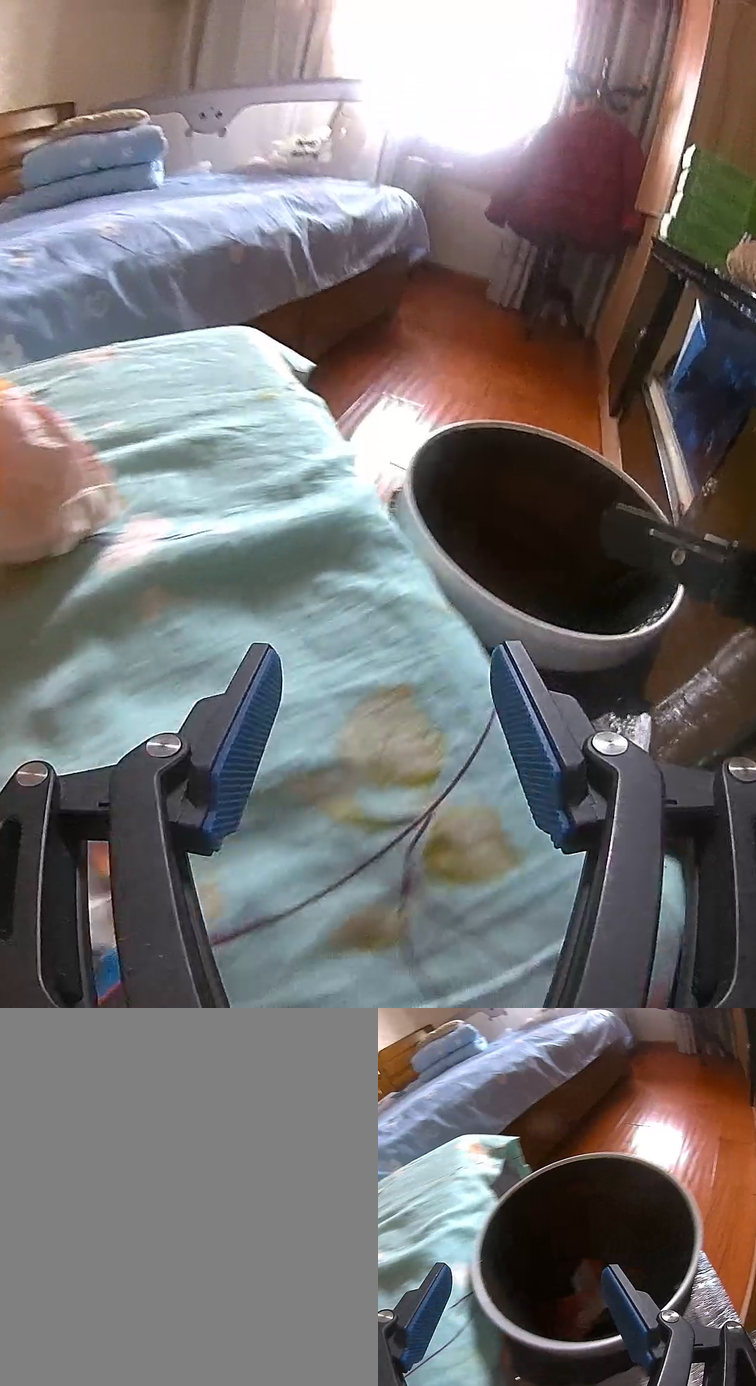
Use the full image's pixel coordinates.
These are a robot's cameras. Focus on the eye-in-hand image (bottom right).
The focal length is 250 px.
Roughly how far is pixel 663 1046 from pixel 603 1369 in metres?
2.431

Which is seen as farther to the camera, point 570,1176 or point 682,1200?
point 570,1176

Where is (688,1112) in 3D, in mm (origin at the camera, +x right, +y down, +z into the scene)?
(615, -410, 1074)

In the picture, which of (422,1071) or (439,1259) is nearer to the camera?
(439,1259)

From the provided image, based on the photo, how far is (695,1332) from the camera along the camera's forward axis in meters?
0.071

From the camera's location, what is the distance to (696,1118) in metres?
1.028

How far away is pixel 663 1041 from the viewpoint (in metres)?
1.832

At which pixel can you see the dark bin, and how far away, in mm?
(690,1215), 184 mm

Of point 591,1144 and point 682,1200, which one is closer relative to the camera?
point 682,1200

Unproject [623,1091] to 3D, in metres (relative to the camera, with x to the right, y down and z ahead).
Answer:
(0.362, -0.633, 1.387)

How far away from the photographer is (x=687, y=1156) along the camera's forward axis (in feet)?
2.874

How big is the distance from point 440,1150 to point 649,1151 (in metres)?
0.813

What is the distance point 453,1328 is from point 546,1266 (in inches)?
6.06

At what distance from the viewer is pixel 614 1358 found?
147 millimetres

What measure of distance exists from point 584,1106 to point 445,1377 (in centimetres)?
119.5

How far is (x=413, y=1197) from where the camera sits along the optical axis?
28.4 centimetres

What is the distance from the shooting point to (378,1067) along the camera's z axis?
1.693 metres

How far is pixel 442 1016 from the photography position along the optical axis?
2087 millimetres
